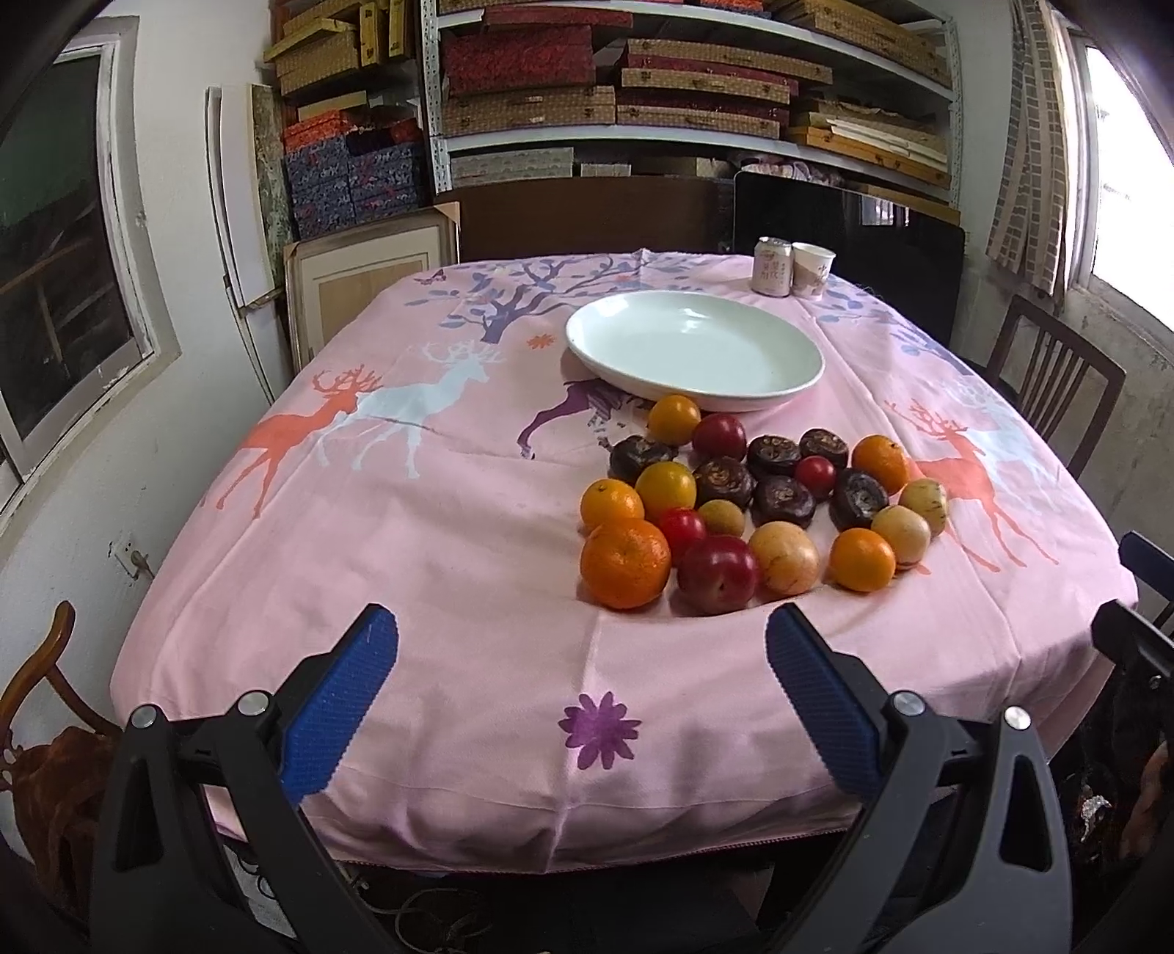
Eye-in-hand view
the orange at pixel (625,561) span across: 1.7 inches.
the paper cup depth from viewpoint: 22.7 inches.
far object the white plate vs the orange at pixel (625,561): The white plate.
